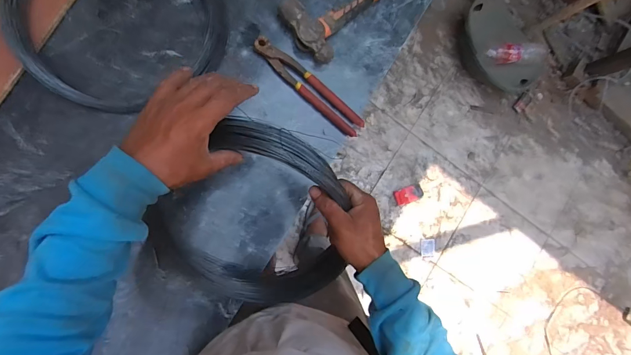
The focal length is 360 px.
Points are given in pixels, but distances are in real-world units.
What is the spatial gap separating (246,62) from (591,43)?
5.417ft

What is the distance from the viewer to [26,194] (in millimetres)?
531

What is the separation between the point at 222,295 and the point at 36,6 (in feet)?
1.649

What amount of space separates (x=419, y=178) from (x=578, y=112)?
2.478 ft

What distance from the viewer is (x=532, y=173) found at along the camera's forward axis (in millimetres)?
1540

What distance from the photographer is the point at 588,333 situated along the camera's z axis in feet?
5.104

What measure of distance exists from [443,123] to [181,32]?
1169 mm

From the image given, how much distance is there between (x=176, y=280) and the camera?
548 millimetres

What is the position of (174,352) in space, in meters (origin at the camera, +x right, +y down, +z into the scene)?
(-0.217, 0.270, 0.551)

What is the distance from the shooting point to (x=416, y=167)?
1.451 metres

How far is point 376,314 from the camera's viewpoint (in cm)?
41.2

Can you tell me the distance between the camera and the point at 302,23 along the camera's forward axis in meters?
0.566

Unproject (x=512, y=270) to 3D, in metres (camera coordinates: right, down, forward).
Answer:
(0.839, 0.394, 1.517)

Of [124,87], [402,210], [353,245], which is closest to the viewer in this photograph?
[353,245]

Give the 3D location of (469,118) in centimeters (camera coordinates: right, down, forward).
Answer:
(63.7, -24.6, 147.4)

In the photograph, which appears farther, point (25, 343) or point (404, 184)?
point (404, 184)

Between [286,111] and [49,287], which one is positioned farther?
[286,111]

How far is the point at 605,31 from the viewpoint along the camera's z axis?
1525 millimetres

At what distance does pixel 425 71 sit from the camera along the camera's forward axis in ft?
4.778

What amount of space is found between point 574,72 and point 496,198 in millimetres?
611

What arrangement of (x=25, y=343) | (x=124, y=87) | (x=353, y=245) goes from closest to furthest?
(x=25, y=343)
(x=353, y=245)
(x=124, y=87)

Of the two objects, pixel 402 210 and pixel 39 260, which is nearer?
pixel 39 260

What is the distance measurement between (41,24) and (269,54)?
331 millimetres
